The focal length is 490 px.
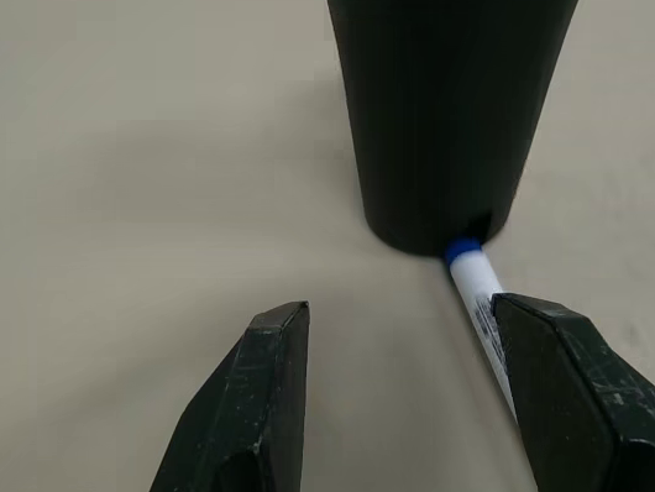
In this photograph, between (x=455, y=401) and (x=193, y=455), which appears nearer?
(x=193, y=455)

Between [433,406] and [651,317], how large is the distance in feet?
0.241

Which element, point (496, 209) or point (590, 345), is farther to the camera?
point (496, 209)

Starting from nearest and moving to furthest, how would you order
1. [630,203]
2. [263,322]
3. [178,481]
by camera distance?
[178,481]
[263,322]
[630,203]

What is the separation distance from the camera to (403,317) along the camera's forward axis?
14.8 centimetres

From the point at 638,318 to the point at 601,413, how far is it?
0.096m

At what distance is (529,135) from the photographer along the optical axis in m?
0.136

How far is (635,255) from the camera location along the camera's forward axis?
15.3 cm

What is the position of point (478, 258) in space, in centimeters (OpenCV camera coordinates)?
(4.6, 0.4, 14.6)

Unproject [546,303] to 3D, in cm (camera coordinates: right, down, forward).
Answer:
(4.0, 1.0, 8.6)

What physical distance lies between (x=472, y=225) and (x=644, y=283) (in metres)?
0.057

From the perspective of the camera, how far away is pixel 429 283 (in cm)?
15.6

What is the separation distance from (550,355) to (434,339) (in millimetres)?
68

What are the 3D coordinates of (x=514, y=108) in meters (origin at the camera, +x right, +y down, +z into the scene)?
(0.047, -0.035, 0.122)

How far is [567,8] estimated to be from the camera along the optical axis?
108 millimetres

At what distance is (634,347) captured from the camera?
0.434 feet

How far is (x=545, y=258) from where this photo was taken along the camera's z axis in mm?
152

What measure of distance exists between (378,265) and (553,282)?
0.180ft

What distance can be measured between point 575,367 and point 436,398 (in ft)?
0.211

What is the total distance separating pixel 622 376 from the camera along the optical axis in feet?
0.214

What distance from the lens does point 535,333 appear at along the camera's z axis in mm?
81

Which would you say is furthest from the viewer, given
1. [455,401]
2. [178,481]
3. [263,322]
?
[455,401]

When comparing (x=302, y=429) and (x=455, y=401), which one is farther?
(x=455, y=401)
